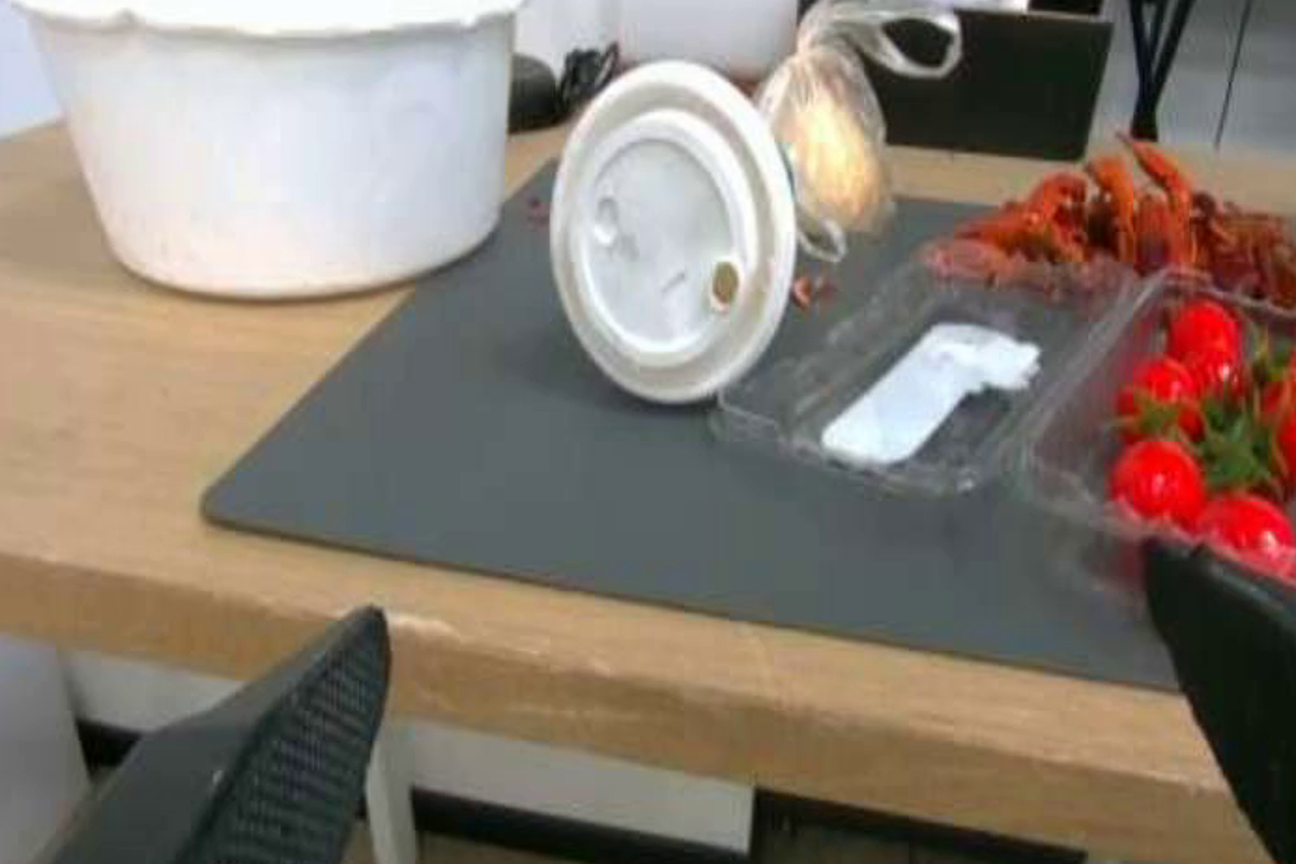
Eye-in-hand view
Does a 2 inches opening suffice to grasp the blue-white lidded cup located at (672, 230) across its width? No.
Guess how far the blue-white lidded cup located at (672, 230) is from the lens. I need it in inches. 12.5
